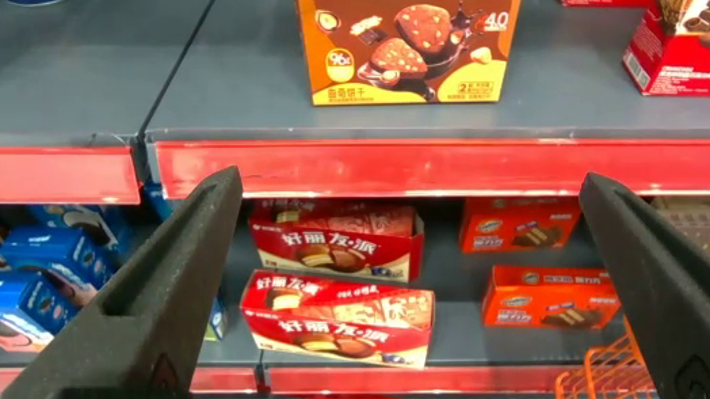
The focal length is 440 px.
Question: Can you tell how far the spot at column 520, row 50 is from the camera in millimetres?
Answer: The spot at column 520, row 50 lies at roughly 348 millimetres from the camera.

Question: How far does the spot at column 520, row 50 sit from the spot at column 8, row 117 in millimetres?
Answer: Measured point to point, the spot at column 8, row 117 and the spot at column 520, row 50 are 378 millimetres apart.

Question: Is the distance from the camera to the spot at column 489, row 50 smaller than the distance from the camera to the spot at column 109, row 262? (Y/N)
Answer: Y

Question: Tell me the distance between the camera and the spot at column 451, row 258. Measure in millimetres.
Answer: The camera sees the spot at column 451, row 258 at a depth of 675 millimetres.

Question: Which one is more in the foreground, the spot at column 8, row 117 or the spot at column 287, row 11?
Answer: Looking at the spot at column 8, row 117 and the spot at column 287, row 11, what sits nearer the lens is the spot at column 8, row 117.

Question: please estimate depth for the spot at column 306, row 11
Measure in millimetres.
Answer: The camera depth at the spot at column 306, row 11 is 254 millimetres.

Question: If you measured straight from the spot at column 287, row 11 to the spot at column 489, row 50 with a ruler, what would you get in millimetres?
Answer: A straight line from the spot at column 287, row 11 to the spot at column 489, row 50 would be 214 millimetres long.

